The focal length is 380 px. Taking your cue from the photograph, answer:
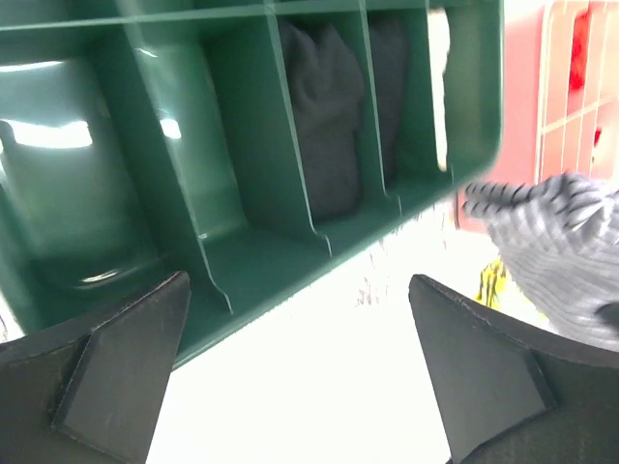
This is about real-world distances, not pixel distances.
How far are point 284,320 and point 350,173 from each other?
12.6 centimetres

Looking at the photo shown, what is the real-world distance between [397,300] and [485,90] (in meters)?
0.21

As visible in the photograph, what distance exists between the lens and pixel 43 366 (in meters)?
0.07

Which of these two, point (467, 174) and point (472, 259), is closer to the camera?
point (467, 174)

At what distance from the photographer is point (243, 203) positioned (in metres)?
0.24

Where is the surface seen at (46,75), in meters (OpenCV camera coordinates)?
(-0.113, -0.071, 0.166)

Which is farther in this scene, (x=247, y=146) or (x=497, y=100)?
(x=497, y=100)

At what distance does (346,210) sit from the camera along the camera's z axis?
0.23m

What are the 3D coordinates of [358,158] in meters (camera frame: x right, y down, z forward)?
(0.033, -0.046, 0.223)

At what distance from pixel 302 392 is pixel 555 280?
0.21 meters

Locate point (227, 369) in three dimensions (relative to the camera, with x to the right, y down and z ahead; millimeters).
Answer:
(-51, 92, 260)

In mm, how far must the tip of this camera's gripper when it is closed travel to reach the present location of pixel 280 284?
34

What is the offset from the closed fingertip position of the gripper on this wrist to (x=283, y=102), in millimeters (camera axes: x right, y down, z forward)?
(-7, -79, 25)

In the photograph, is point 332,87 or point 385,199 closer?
point 332,87

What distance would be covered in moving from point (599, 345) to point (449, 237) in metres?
0.23

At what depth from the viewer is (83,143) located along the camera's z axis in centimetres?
17.9

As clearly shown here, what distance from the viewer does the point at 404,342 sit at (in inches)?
15.96

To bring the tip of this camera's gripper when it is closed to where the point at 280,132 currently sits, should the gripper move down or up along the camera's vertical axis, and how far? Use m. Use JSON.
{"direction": "up", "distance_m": 0.068}

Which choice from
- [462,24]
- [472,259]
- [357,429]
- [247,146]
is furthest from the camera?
[472,259]

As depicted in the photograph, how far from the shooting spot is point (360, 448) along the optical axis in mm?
387

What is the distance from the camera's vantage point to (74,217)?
18.1cm

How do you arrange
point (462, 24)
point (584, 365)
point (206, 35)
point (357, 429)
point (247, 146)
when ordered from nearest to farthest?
1. point (584, 365)
2. point (206, 35)
3. point (247, 146)
4. point (462, 24)
5. point (357, 429)

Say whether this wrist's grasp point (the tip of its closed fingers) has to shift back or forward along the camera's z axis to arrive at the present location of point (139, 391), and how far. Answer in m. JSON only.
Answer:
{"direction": "back", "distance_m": 0.043}

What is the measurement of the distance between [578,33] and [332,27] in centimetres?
35.6

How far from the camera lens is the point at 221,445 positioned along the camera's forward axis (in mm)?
268

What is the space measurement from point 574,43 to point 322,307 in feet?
1.26

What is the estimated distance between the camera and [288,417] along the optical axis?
309mm
